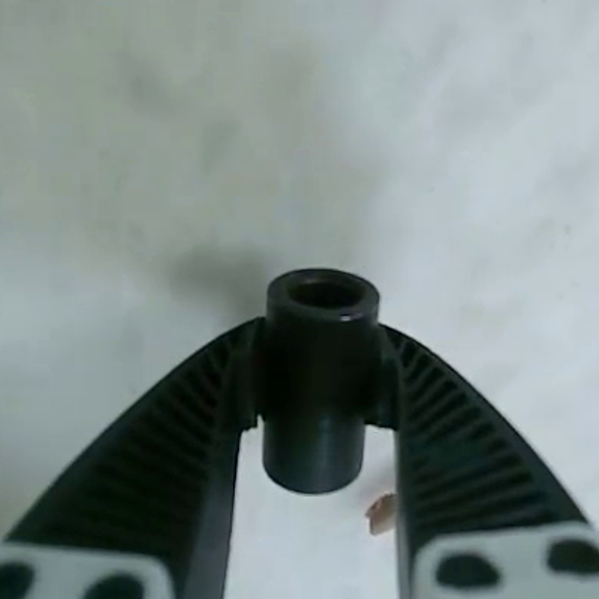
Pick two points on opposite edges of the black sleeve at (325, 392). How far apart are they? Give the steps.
Actual size ≈ 4.1 cm
Opposite edges: (325, 270), (325, 492)
Apparent size = 492 − 270 = 222 px
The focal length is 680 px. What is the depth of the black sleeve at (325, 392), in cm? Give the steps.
Distance = focal length × actual size ÷ apparent size = 680 × 4.1 ÷ 222 = 12.6 cm
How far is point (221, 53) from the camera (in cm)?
12.9
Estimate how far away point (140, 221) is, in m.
0.136
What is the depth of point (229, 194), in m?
0.136
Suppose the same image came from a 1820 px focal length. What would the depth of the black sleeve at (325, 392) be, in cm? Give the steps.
Distance = focal length × actual size ÷ apparent size = 1820 × 4.1 ÷ 222 = 33.6 cm
